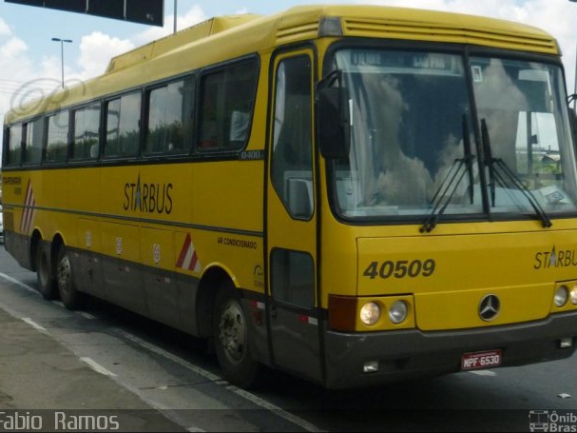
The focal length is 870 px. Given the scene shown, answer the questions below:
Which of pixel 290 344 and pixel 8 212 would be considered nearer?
pixel 290 344

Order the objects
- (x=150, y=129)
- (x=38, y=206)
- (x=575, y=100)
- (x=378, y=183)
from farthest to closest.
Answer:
(x=38, y=206) → (x=150, y=129) → (x=575, y=100) → (x=378, y=183)

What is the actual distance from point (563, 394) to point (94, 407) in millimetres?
4144

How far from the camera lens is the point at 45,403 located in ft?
24.0

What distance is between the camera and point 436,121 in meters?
6.49

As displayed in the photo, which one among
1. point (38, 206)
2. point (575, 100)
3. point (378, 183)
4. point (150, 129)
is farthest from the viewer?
point (38, 206)

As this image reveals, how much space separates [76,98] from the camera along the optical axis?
12.9 meters

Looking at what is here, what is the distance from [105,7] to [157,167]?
10.2 metres

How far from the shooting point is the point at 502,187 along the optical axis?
6627 mm

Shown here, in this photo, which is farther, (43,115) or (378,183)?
(43,115)

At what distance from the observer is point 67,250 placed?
13.0 metres

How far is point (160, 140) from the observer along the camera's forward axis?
9.56m

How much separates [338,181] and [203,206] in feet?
7.89

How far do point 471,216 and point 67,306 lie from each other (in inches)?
327

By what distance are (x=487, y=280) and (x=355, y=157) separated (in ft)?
4.45

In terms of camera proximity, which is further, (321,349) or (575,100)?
(575,100)

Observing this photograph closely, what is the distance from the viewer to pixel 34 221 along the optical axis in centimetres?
1464

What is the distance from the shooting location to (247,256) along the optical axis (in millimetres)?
7436

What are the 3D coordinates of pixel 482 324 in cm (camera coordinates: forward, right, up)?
(644, 144, -80)

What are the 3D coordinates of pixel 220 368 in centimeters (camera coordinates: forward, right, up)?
(887, -70, -156)

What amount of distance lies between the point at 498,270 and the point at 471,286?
273mm

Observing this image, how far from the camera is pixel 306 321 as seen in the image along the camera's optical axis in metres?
6.47

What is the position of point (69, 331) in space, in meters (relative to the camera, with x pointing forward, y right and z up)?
(11.20, -2.82, -1.48)
